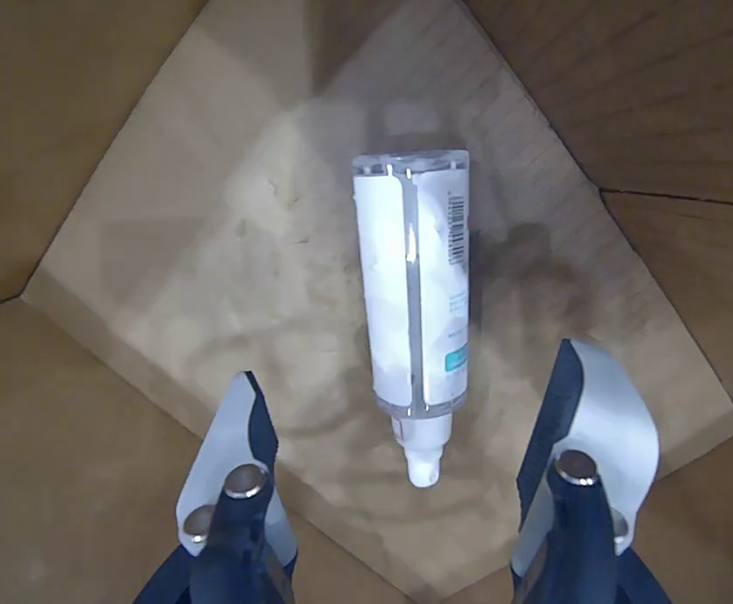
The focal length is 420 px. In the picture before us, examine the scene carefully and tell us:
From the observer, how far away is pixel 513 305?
18.8 centimetres

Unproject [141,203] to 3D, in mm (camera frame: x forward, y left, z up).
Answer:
(197, 95, 41)

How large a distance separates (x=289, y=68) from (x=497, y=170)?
3.52 inches

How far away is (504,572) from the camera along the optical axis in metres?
0.23

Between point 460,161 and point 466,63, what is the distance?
0.158ft

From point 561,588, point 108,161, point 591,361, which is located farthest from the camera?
point 108,161

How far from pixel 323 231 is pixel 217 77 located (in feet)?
0.23

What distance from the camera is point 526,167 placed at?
0.17m

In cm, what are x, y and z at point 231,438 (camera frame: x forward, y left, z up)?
(10.5, 3.2, -3.4)

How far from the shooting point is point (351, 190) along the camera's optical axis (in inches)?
7.22

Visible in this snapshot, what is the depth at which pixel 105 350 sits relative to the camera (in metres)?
0.22

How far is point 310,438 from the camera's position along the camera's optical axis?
0.22 m

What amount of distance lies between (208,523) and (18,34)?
124mm

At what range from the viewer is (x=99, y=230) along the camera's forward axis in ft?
0.67

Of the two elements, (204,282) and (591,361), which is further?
(204,282)

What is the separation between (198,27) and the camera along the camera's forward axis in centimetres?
17.3

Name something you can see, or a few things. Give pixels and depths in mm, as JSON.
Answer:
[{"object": "box floor", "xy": [161, 236], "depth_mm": 201}, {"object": "white pump bottle", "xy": [416, 279], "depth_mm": 149}]

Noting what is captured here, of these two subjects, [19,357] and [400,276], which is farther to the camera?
[19,357]
